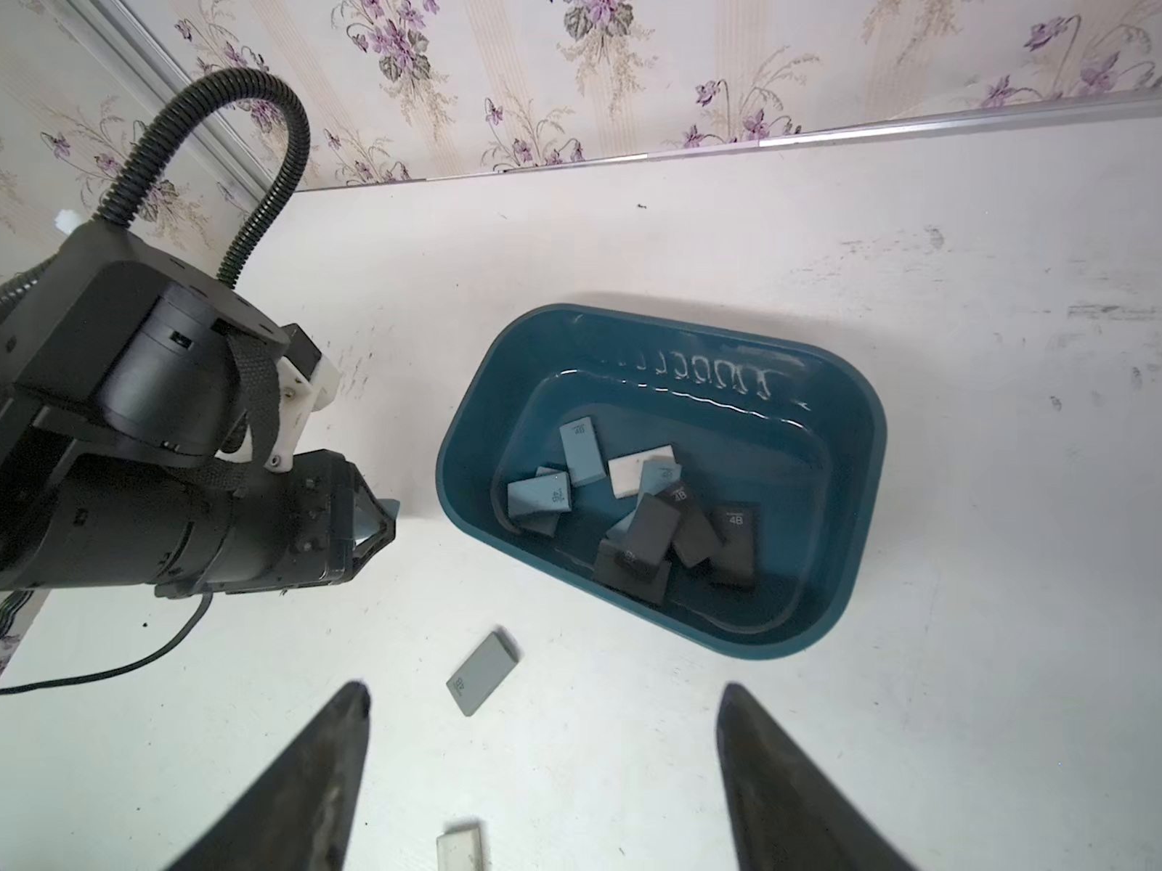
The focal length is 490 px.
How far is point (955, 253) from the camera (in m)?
0.34
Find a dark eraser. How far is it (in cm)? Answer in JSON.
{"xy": [695, 539], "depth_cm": 29.2}
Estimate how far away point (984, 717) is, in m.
0.24
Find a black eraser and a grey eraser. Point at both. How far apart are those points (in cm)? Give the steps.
Black eraser: at (646, 539), depth ≈ 29.0 cm
Grey eraser: at (492, 660), depth ≈ 32.4 cm
Difference in the image plane ≈ 12.5 cm
Depth difference = 32.4 - 29.0 = 3.4 cm
Distance = √(difference in the image plane² + depth difference²) = √(12.5² + 3.4²) = 13.0 cm
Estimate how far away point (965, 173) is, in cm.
36.0
